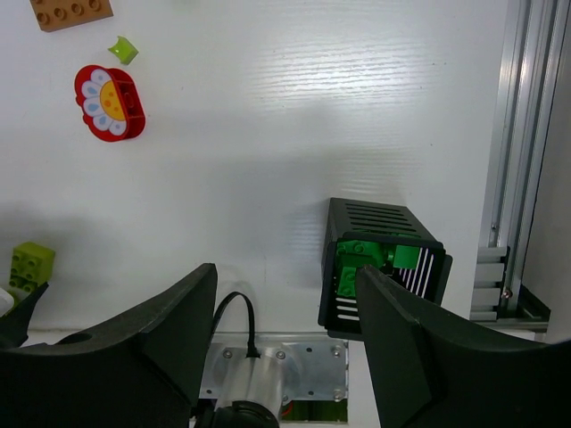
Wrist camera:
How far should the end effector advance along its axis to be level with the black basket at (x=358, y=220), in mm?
96 millimeters.
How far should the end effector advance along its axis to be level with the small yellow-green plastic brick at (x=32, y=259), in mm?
124 millimeters.
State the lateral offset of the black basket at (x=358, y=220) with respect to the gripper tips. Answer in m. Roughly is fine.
Looks like 0.06 meters to the right.
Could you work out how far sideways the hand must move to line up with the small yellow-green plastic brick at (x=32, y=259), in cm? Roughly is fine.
For the small yellow-green plastic brick at (x=32, y=259): 26 centimeters to the left.
